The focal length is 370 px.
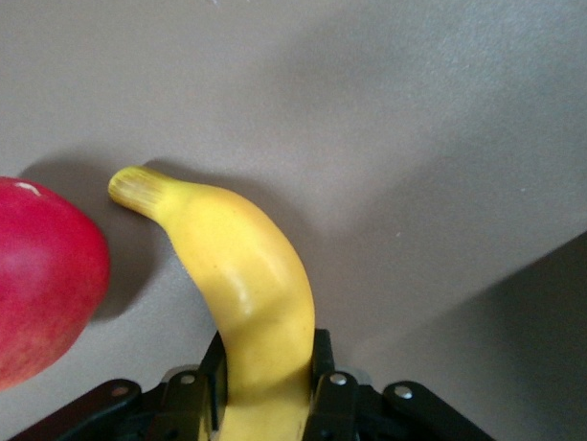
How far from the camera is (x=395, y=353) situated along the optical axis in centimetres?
16.8

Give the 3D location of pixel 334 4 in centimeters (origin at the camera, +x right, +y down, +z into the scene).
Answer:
(1.6, -8.5, 14.5)

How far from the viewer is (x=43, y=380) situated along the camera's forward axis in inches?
7.15

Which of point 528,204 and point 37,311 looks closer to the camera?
point 37,311

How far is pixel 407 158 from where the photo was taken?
0.502 ft

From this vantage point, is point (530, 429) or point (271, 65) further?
point (530, 429)

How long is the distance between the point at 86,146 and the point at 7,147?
0.119 ft

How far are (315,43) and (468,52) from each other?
0.198 feet

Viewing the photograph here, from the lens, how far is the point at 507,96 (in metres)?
0.15

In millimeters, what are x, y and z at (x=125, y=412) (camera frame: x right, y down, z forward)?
(-48, 55, 104)

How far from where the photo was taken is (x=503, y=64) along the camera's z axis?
0.475ft

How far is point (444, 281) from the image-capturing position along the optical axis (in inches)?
6.34

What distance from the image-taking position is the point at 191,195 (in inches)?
5.40

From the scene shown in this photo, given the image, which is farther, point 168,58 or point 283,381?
point 168,58

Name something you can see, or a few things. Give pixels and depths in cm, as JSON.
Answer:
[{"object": "banana", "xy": [249, 287], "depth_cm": 12.8}]

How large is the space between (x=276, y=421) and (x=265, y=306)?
42 millimetres

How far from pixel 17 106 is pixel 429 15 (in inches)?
6.88

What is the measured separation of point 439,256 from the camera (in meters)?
0.16
